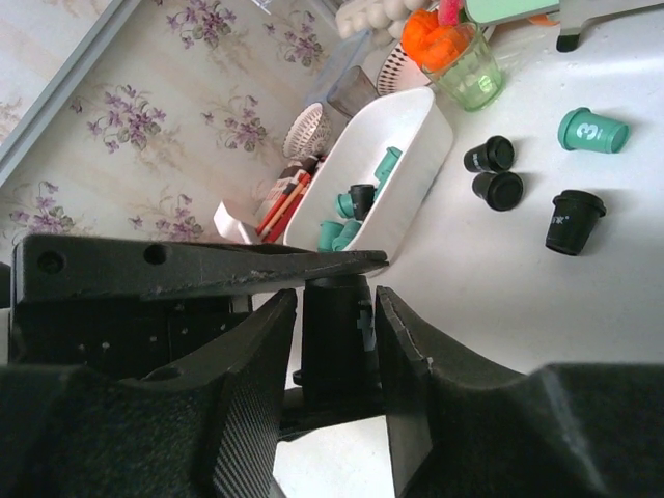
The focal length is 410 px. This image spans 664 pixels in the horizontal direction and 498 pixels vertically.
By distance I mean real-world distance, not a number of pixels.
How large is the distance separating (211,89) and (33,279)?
2.316ft

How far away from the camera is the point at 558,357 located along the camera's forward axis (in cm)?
27.9

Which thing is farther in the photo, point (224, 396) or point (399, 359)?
point (399, 359)

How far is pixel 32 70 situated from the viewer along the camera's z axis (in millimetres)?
606

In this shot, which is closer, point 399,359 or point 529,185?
point 399,359

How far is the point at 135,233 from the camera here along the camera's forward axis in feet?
2.40

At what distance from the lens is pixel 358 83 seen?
60.6cm

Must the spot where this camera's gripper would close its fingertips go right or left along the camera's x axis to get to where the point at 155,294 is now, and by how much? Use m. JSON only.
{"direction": "left", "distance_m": 0.060}

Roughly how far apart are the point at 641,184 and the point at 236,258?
1.009 ft

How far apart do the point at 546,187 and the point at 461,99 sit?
175 mm

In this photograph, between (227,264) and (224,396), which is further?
(227,264)

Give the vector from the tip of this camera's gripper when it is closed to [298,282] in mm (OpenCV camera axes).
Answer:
(-8, -6, 8)

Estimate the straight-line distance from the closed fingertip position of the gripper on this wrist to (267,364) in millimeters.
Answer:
54

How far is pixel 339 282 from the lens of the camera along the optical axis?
0.15 m

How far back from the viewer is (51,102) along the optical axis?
0.61m

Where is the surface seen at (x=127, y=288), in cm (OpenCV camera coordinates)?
(-7.4, 1.3, 14.4)

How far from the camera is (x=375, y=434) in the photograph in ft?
1.17

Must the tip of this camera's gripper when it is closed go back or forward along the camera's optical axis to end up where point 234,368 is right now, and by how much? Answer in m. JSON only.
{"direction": "back", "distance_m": 0.072}

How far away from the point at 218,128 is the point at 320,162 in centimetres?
22.4

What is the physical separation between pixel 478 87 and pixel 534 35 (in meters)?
0.10

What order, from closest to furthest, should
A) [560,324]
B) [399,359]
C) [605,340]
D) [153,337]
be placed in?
1. [399,359]
2. [153,337]
3. [605,340]
4. [560,324]

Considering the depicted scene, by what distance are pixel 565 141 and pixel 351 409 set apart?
0.32 metres

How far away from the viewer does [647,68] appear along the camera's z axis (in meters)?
0.34

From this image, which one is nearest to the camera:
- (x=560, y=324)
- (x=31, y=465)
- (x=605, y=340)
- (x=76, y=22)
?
(x=31, y=465)

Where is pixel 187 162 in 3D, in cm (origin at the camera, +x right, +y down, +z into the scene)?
(-27.4, -16.6, 75.4)

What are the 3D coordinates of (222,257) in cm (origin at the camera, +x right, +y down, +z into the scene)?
(-4.1, 0.2, 14.9)

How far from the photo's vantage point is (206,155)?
0.77 meters
